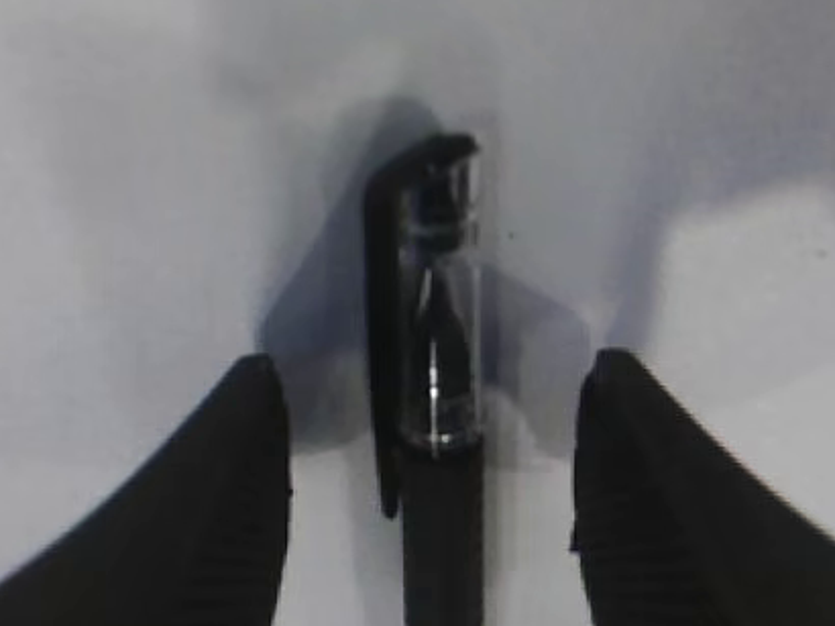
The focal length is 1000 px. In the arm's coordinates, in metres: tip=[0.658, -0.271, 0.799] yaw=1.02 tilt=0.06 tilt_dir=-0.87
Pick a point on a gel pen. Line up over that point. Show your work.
Gel pen: at (436, 398)
Going straight down, the gripper lands at: (426, 382)
Gap right in the image ≈ 0.002 m
Gap up in the image ≈ 0.003 m
Image right, in the arm's axes = (cos(yaw), sin(yaw)) = (cos(1.02), sin(1.02)) = (0.523, 0.852)
Image up, in the arm's axes = (-sin(yaw), cos(yaw)) = (-0.852, 0.523)
Move = gap right × image right + gap up × image up = 0.002 × (0.523, 0.852) + 0.003 × (-0.852, 0.523) = (-0.002, 0.003) m
New position = tip + move = (0.658, -0.271) + (-0.002, 0.003) = (0.656, -0.268) m
Distance to move = √((-0.002)² + 0.003²) = 0.004 m
Already lined up (within 0.02 m)? 0.004 < 0.02, so yes
